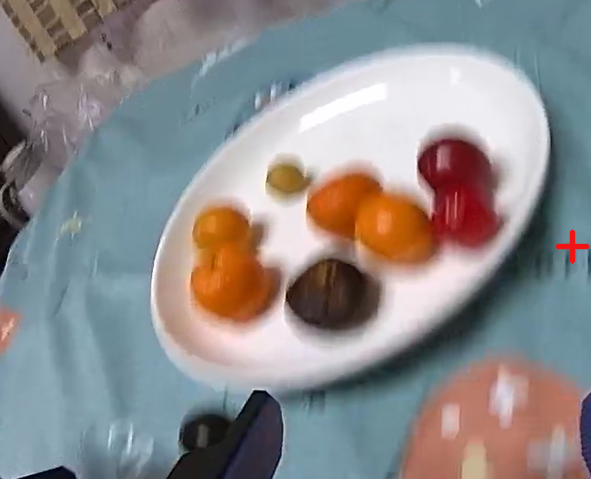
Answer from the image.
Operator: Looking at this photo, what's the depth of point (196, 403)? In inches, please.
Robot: Maybe 11.5 in.
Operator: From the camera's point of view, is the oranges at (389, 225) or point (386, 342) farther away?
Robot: The oranges at (389, 225) is further away.
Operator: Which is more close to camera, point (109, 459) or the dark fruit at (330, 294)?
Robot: The dark fruit at (330, 294) sits closer.
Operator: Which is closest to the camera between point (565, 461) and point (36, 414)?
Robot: The nearer one is point (565, 461).
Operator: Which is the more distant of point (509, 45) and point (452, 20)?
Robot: I'd go with point (452, 20).
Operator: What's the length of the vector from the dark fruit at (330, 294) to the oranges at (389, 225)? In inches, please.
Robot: I'd say 1.7 in.
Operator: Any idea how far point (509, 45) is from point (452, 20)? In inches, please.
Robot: approx 3.7 in
